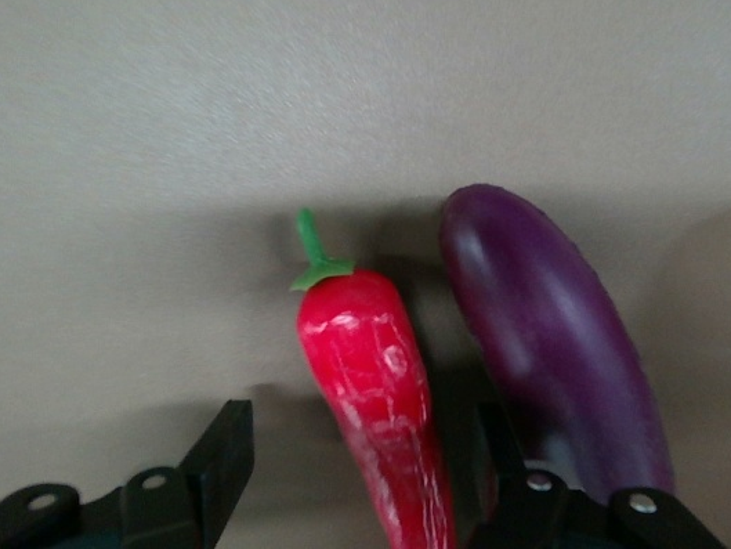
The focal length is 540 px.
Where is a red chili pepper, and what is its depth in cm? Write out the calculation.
Pixel: (354, 324)
Endpoints: (325, 397), (422, 365)
Size in the image = sqrt((422 - 325)^2 + (397 - 365)^2) = 102 px
Actual size: about 2.7 cm
Depth = focal length * actual size / size in the image = 540 * 2.7 / 102 = 14.3 cm
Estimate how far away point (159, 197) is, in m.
0.159
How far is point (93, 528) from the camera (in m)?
0.104
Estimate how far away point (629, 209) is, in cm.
17.3
